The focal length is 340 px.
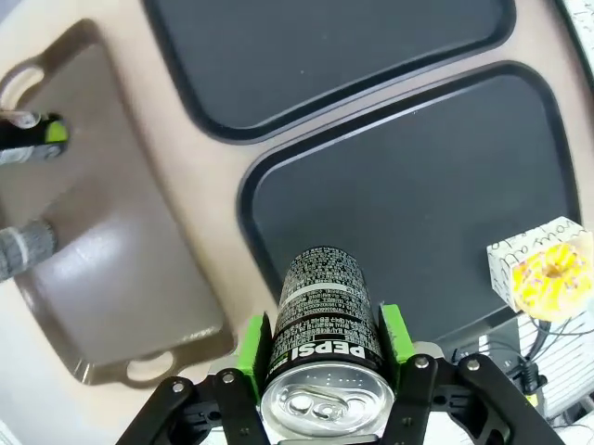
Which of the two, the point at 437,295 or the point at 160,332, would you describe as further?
the point at 160,332

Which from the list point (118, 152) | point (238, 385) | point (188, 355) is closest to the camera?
point (238, 385)

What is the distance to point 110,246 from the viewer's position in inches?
13.02

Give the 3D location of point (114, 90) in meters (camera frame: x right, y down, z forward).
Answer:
(-0.184, -0.139, 0.286)

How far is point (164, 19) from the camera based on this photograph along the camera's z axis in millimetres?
265

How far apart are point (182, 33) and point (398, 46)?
0.200m

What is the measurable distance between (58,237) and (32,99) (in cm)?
17.3

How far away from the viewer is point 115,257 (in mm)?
334

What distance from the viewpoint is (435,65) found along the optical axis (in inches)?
10.31

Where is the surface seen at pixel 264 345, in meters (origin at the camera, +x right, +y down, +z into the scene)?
(-0.013, 0.046, 0.125)

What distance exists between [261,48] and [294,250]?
0.624ft

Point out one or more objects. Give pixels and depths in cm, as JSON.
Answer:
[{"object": "can", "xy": [320, 316], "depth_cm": 12.2}]

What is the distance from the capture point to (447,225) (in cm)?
30.2

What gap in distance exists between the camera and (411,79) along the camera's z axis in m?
0.268

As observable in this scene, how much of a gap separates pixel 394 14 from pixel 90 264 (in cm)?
41.4

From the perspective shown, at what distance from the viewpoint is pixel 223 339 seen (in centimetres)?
34.2

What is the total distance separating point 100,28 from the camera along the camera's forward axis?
0.881 feet

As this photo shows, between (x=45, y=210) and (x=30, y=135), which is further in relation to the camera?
(x=45, y=210)
